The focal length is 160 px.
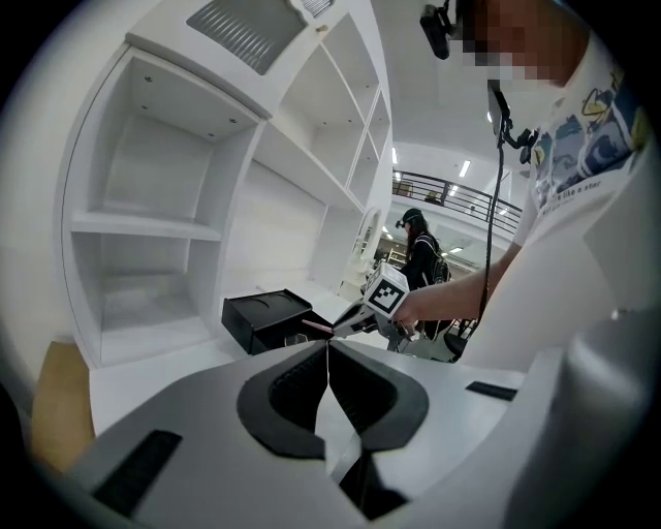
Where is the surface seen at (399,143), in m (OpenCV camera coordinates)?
(2.238, -3.797, 3.882)

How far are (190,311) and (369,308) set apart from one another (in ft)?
1.537

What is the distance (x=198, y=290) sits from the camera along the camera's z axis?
33.4 cm

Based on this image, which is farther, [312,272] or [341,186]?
[312,272]

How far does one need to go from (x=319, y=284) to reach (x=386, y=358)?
919mm

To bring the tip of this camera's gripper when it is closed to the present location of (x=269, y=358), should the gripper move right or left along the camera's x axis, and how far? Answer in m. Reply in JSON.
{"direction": "left", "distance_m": 0.041}

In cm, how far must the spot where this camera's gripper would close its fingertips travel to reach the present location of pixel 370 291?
18.7

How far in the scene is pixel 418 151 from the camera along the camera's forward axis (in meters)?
3.675

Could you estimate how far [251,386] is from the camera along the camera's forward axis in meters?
0.051

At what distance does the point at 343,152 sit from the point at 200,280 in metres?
0.684

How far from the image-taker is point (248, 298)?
43.5 centimetres

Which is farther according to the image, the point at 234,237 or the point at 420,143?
the point at 420,143

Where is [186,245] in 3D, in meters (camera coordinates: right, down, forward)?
(-0.422, -0.058, 0.373)

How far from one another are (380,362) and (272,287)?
27.69 inches

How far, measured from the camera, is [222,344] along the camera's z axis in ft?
1.016

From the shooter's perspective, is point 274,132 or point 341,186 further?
point 341,186

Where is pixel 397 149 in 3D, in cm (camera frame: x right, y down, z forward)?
(215.3, -356.9, 393.4)

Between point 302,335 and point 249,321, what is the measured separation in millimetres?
169

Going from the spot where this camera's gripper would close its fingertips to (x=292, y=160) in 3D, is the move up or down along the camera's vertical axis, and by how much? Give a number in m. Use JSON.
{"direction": "up", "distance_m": 0.366}

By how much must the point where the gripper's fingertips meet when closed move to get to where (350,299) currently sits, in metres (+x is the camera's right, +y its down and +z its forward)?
(0.217, 0.279, 1.366)

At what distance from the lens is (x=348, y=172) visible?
56.7 centimetres

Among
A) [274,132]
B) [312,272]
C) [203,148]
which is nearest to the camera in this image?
[274,132]

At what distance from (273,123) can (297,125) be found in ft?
1.352

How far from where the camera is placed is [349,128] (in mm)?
551

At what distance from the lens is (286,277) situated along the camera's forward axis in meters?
0.837

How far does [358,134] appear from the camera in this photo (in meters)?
0.538

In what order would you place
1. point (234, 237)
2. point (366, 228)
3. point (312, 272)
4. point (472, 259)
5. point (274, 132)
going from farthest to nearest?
point (472, 259), point (366, 228), point (312, 272), point (234, 237), point (274, 132)
